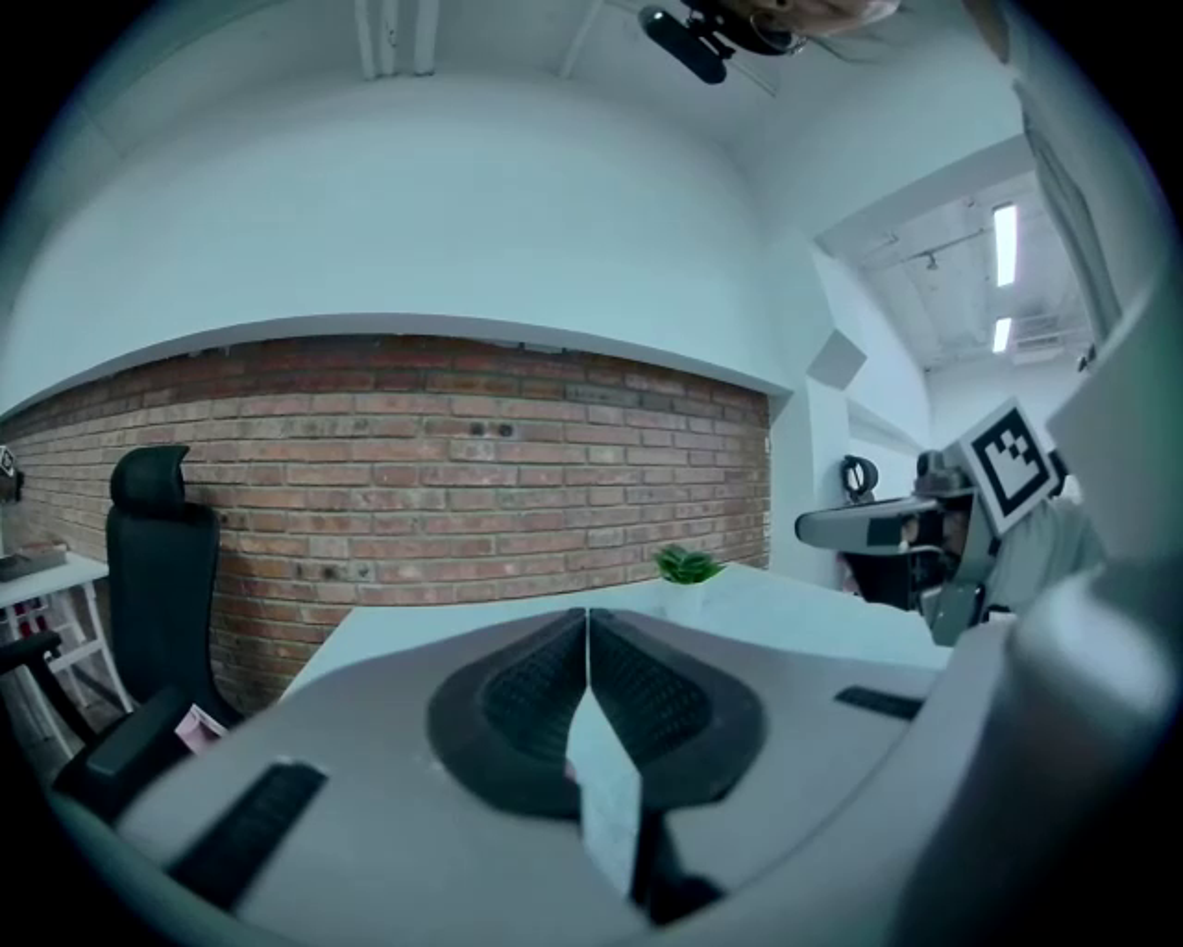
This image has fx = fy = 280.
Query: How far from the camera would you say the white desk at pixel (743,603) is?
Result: 60.6 centimetres
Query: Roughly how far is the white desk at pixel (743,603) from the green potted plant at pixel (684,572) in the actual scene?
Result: 22.5 centimetres
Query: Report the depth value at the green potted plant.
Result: 54.9 centimetres
